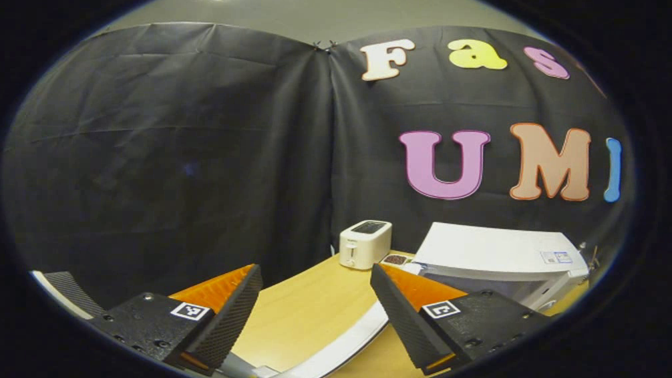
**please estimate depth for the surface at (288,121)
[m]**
Somewhere near 0.738 m.

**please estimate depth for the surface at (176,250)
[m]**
Somewhere near 0.495 m.

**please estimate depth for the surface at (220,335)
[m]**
Somewhere near 0.058 m.

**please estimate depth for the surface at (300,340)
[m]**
Somewhere near 0.356 m.

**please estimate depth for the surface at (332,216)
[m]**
Somewhere near 0.953 m.

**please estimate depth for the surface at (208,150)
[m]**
Somewhere near 0.559 m.

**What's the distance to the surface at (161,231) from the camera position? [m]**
0.465 m, roughly.

